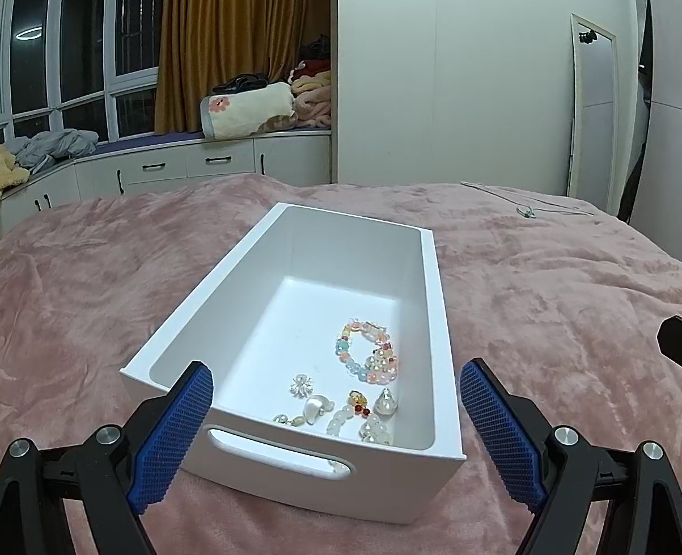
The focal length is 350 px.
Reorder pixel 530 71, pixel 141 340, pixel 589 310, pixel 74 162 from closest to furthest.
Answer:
pixel 141 340 → pixel 589 310 → pixel 530 71 → pixel 74 162

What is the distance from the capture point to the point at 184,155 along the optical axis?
1.529 meters

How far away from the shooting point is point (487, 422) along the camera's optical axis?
92 mm

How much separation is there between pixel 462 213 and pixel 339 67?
819 mm

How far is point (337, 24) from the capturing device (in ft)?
3.416

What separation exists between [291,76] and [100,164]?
3.708ft

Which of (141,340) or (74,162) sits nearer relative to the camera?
(141,340)

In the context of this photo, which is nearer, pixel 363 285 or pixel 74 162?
pixel 363 285

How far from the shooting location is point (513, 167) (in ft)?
4.743

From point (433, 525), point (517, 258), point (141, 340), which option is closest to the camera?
point (433, 525)

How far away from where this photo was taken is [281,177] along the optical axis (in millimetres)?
1639

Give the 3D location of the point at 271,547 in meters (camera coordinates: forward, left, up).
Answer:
(0.175, 0.045, -0.178)

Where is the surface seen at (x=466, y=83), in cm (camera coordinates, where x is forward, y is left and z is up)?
(122.3, -53.0, 80.5)

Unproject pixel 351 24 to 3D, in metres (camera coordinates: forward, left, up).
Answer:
(1.045, -0.045, 0.938)

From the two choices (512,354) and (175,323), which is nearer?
(175,323)

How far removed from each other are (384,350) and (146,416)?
294 millimetres

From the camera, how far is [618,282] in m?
0.479

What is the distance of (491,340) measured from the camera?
1.229 feet

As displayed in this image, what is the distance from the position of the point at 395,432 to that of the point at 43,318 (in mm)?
488

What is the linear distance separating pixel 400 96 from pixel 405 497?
4.435 ft

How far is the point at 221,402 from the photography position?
27.0cm

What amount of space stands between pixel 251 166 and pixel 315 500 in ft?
5.303

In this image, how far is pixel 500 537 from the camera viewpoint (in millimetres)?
181
